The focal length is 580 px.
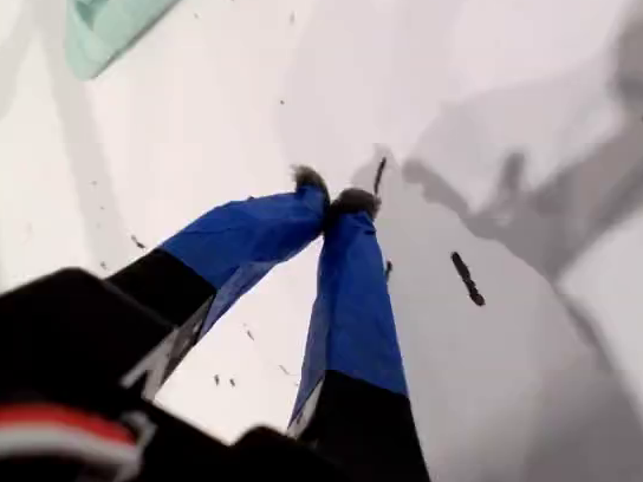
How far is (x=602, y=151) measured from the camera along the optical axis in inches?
5.82

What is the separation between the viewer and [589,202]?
0.151 m

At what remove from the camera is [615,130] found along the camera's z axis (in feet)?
0.476

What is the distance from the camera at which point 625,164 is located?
0.144 metres

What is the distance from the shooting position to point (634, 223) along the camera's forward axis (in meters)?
0.144
